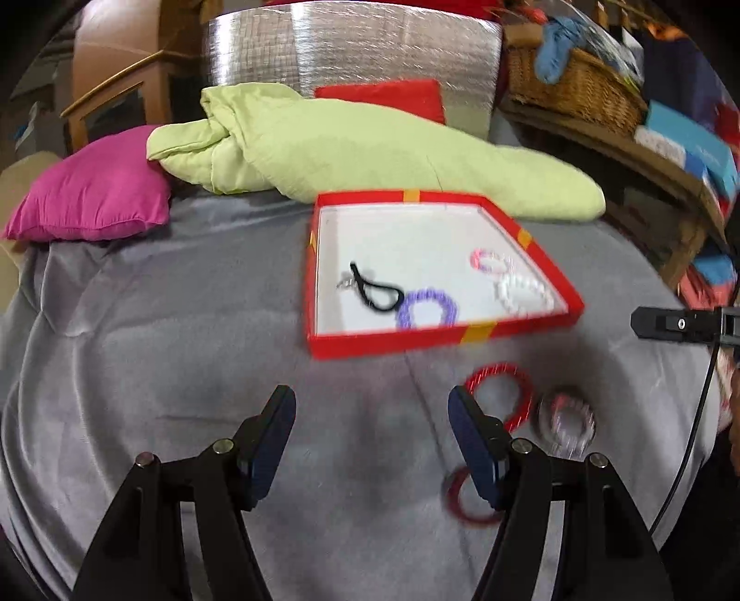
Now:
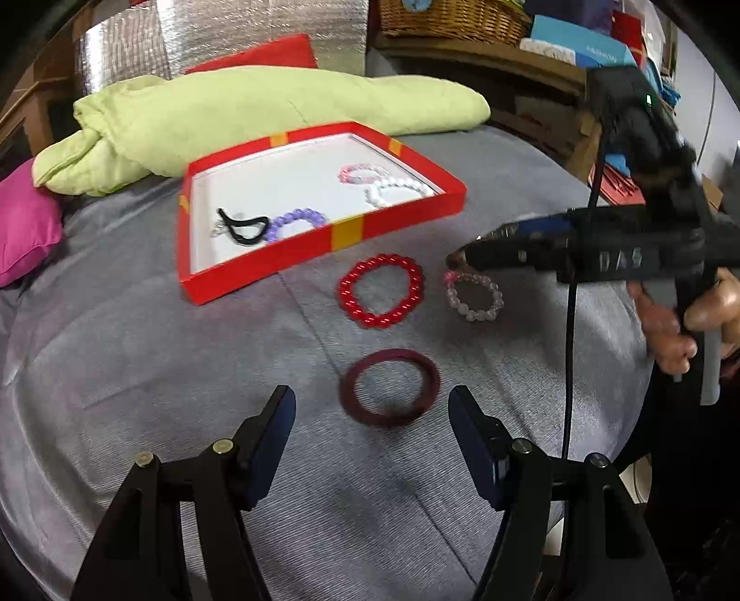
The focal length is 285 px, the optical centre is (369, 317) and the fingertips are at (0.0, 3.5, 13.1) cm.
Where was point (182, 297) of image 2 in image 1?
[298, 344]
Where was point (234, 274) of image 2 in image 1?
[364, 346]
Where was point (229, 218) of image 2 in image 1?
[360, 276]
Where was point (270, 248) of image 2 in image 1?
[408, 332]
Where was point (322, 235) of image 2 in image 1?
[456, 331]
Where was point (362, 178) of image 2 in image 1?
[493, 269]
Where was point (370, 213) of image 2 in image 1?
[502, 319]
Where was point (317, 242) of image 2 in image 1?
[450, 336]
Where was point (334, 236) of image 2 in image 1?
[466, 333]
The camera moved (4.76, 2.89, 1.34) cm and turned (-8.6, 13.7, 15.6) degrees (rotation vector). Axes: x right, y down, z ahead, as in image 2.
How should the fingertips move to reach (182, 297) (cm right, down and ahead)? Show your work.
In image 1: (298, 344)
Lens distortion: too large to triangulate
Estimated depth ≈ 19.8 cm
Right of the camera ≈ -15.4 cm
Down from the camera ≈ -1.7 cm
From the fingertips = (right, down, depth) - fingertips = (-15.4, -1.7, 19.8) - (0.0, 3.5, 13.1) = (-15.4, -5.2, 6.7) cm
Between the fingers? no
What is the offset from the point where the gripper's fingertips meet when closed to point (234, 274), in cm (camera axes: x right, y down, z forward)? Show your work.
In image 1: (364, 346)
Lens distortion: too large to triangulate
Estimated depth ≈ 19.2 cm
Right of the camera ≈ -10.0 cm
Down from the camera ≈ -3.2 cm
From the fingertips = (right, down, depth) - fingertips = (-10.0, -3.2, 19.2) - (0.0, 3.5, 13.1) = (-10.0, -6.7, 6.1) cm
Between the fingers? no
